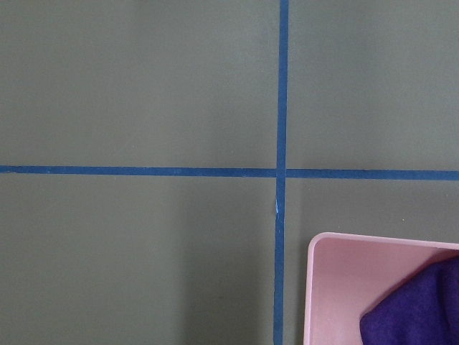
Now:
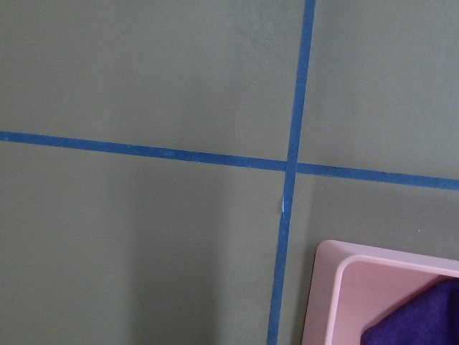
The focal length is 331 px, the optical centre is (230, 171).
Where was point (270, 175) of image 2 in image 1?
[263, 182]
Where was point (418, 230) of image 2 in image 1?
[402, 219]
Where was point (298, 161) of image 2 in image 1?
[286, 167]
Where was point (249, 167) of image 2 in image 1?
[245, 176]
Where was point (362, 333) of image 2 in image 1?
[360, 319]
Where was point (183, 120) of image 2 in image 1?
[187, 142]
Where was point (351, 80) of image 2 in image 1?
[325, 94]
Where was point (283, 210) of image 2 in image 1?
[277, 212]
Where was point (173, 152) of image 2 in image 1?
[180, 170]
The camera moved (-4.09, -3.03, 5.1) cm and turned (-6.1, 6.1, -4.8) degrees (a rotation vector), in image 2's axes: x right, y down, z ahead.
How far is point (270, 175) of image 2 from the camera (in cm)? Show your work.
In image 1: (263, 182)
Lens distortion: small
With the camera's turn undone = (263, 182) rotated by (6.1, -6.1, 4.8) degrees = (228, 148)
Disparity in x = 228 - 270 = -42 px
Pixels from centre = 228 - 230 = -2 px
Depth = (focal length * move right - pixels from centre * move ahead) / disparity = (331 * (-4.09) - (-2) * 5.1) / (-42) = (-1353.79 - (-10.2)) / (-42) = -1343.59 / (-42) = 32.0 cm
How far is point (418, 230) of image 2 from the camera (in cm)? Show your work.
In image 1: (402, 219)
Lens distortion: small
With the camera's turn undone = (402, 219) rotated by (6.1, -6.1, 4.8) degrees = (355, 194)
Disparity in x = 355 - 418 = -63 px
Pixels from centre = 355 - 230 = 125 px
Depth = (focal length * move right - pixels from centre * move ahead) / disparity = (331 * (-4.09) - 125 * 5.1) / (-63) = (-1353.79 - 637.5) / (-63) = -1991.29 / (-63) = 31.6 cm
